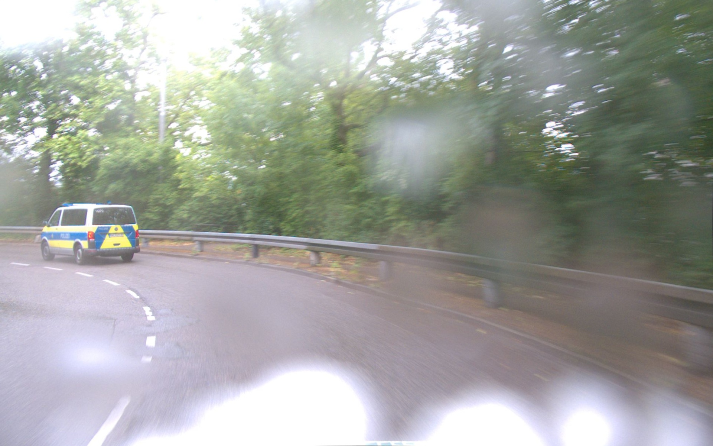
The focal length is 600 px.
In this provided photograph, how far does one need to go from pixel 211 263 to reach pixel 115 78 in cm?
1470

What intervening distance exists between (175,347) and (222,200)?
74.7 ft

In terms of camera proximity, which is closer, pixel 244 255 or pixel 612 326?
pixel 612 326

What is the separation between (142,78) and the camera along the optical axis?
35.2m

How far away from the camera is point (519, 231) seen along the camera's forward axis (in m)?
12.1

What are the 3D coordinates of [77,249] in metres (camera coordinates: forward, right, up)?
(20.91, -9.94, -1.01)

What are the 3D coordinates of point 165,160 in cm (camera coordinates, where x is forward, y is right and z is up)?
(2882, -946, 271)

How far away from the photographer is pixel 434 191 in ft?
49.9

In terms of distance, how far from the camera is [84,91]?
32.3 metres

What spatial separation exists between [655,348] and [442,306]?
364 centimetres

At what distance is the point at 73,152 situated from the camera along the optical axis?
3165cm

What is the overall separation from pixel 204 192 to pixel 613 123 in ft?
63.7

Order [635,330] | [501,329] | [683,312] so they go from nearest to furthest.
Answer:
[683,312]
[635,330]
[501,329]

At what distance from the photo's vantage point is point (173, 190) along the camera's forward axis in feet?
95.3

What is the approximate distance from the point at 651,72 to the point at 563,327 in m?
3.77

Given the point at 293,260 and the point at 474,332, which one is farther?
the point at 293,260

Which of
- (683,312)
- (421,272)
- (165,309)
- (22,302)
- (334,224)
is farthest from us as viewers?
(334,224)

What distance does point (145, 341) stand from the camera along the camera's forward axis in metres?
7.97

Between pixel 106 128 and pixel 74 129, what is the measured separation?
233 centimetres

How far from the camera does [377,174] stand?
17238 mm

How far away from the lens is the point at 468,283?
12344 mm

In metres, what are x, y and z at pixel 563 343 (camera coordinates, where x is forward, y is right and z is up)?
(6.46, 2.17, -1.27)

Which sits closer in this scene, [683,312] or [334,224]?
[683,312]
